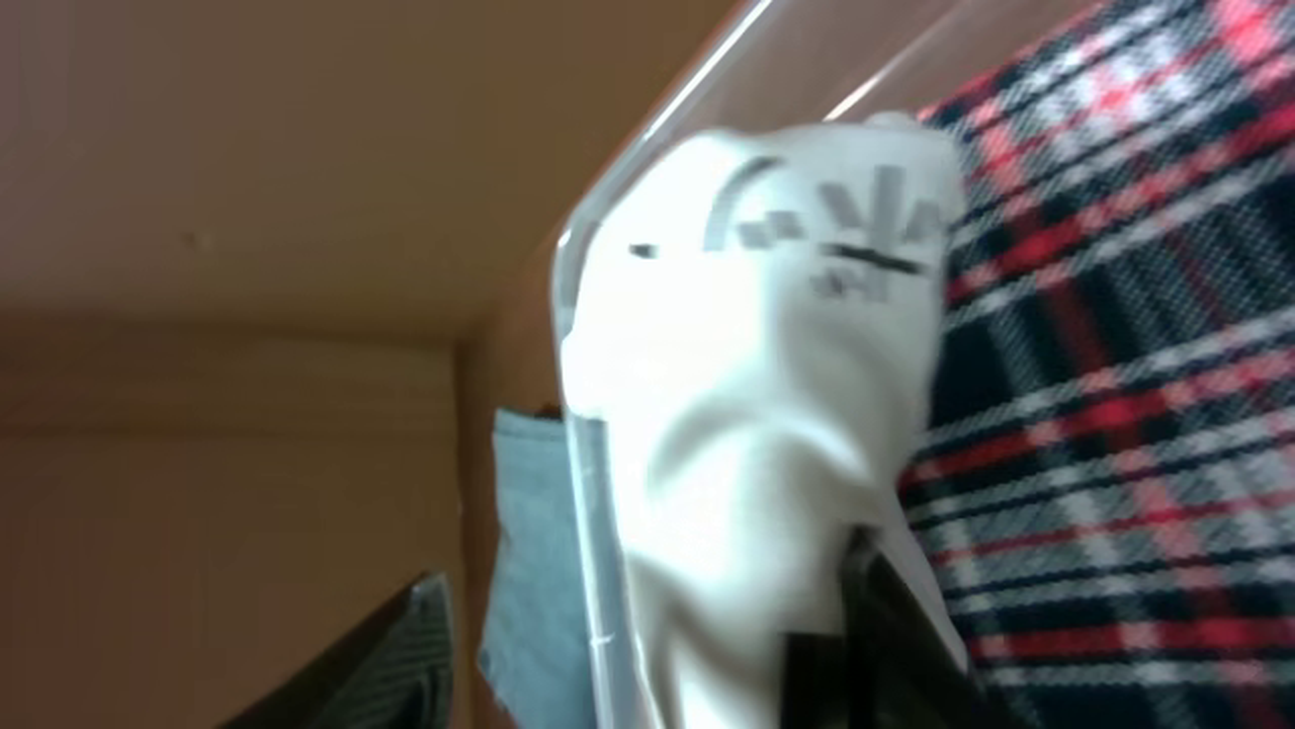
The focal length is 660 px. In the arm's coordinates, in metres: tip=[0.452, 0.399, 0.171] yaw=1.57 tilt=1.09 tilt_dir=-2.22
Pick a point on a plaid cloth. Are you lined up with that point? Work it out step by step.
Plaid cloth: at (1099, 484)
Going straight down, the gripper lands at: (663, 599)
Gap right in the picture ≈ 0.026 m
Gap up in the picture ≈ 0.016 m
Picture right, in the arm's axes = (cos(yaw), sin(yaw)) = (cos(1.57), sin(1.57)) = (0.001, 1.000)
Picture up, in the arm's axes = (-sin(yaw), cos(yaw)) = (-1.000, 0.001)
Move = gap right · picture right + gap up · picture up = 0.026 · (0.001, 1.000) + 0.016 · (-1.000, 0.001) = (-0.016, 0.026) m
Target = tip + move = (0.452, 0.399) + (-0.016, 0.026) = (0.436, 0.425) m
Distance to move = √((-0.016)² + 0.026²) = 0.031 m
Lined up (within 0.02 m)? 0.031 ≥ 0.02, so no
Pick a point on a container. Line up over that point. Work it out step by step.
Container: at (806, 61)
Going straight down, the gripper lands at: (663, 599)
Gap right in the picture ≈ -0.127 m (measured in the arm's xy plane; from this camera angle, the point appears right of the landing spot)
Gap up in the picture ≈ 0.214 m
Picture right, in the arm's axes = (cos(yaw), sin(yaw)) = (cos(1.57), sin(1.57)) = (0.001, 1.000)
Picture up, in the arm's axes = (-sin(yaw), cos(yaw)) = (-1.000, 0.001)
Move = gap right · picture right + gap up · picture up = -0.127 · (0.001, 1.000) + 0.214 · (-1.000, 0.001) = (-0.214, -0.127) m
Target = tip + move = (0.452, 0.399) + (-0.214, -0.127) = (0.238, 0.272) m
Distance to move = √((-0.214)² + (-0.127)²) = 0.249 m
Lined up before moving (within 0.02 m)? 0.249 ≥ 0.02, so no
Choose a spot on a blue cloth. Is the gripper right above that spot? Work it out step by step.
Blue cloth: at (533, 659)
Going straight down, the gripper lands at: (663, 599)
Gap right in the picture ≈ -0.348 m
Gap up in the picture ≈ -0.117 m
Picture right, in the arm's axes = (cos(yaw), sin(yaw)) = (cos(1.57), sin(1.57)) = (0.001, 1.000)
Picture up, in the arm's axes = (-sin(yaw), cos(yaw)) = (-1.000, 0.001)
Move = gap right · picture right + gap up · picture up = -0.348 · (0.001, 1.000) + (-0.117) · (-1.000, 0.001) = (0.117, -0.348) m
Target = tip + move = (0.452, 0.399) + (0.117, -0.348) = (0.569, 0.051) m
Distance to move = √(0.117² + (-0.348)²) = 0.367 m
Lined up (within 0.02 m)? 0.367 ≥ 0.02, so no
